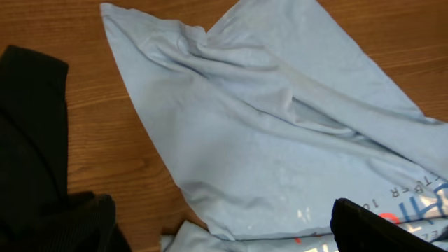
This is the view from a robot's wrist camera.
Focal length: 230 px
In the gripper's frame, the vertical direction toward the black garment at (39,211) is down.
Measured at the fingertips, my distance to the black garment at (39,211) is 31.8 cm.
